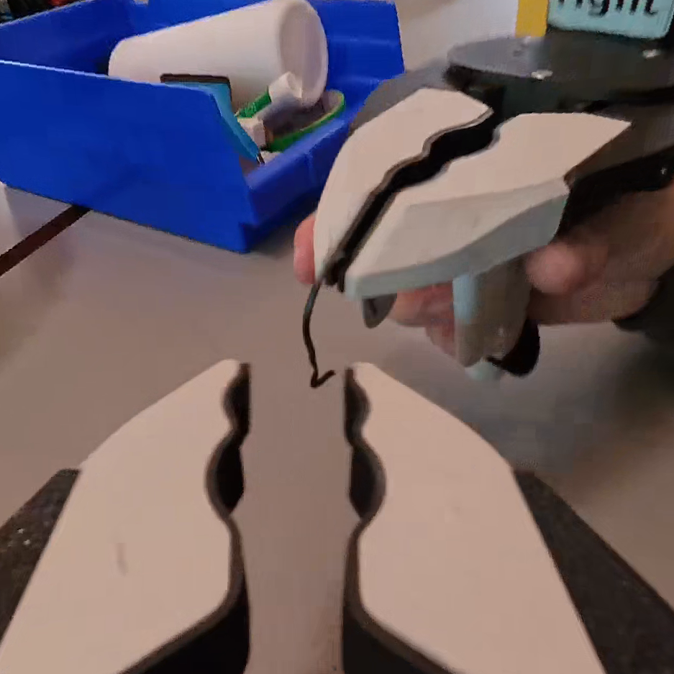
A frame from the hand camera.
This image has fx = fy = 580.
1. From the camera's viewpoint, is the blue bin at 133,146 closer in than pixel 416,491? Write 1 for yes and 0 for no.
0
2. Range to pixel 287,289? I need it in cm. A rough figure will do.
36 cm
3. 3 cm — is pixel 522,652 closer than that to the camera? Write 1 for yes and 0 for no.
0
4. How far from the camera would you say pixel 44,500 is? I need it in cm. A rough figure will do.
8 cm
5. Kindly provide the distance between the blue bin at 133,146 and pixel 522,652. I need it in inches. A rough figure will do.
15 in
